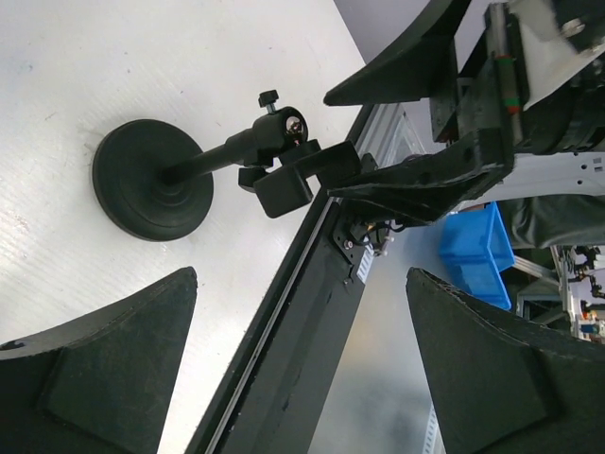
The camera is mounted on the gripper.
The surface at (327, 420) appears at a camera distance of 49 cm.
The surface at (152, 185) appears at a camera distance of 32 cm.
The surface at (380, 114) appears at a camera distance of 70 cm.
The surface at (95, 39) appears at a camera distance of 31 cm.
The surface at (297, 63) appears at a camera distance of 52 cm.
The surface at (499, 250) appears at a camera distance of 92 cm.
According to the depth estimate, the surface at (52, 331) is 9 cm from the camera.
